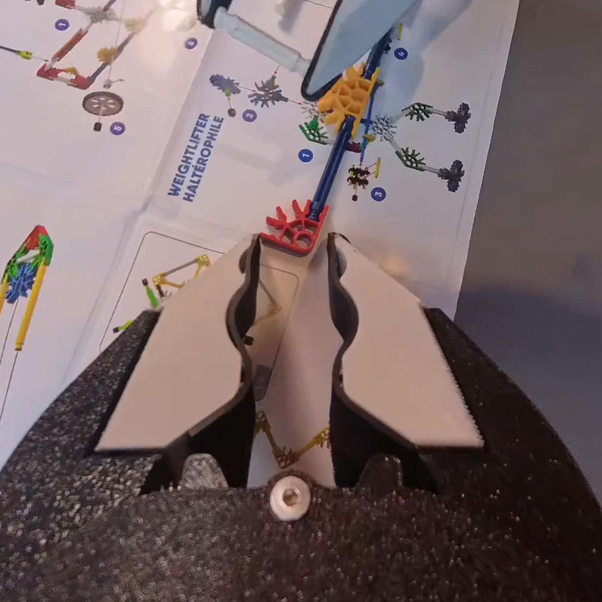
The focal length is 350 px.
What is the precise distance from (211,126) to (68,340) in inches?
4.45

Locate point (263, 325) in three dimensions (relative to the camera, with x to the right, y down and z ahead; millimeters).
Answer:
(-16, 9, 150)

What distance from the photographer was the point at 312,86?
11.0cm

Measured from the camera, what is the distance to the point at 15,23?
163 millimetres

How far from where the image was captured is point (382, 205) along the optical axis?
15.8cm

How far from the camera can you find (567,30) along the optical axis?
17.3 centimetres

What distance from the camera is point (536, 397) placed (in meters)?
0.149

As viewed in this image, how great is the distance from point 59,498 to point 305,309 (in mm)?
105

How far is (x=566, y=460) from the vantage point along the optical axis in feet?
0.208

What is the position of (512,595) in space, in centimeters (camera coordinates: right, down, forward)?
(2.6, 3.6, 4.6)

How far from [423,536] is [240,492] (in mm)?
26

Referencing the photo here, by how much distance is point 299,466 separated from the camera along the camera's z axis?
143 mm

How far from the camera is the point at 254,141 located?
0.160 metres

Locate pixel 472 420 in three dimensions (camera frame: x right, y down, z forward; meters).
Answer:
(0.033, 0.022, 0.070)

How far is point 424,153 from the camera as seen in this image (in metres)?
0.162
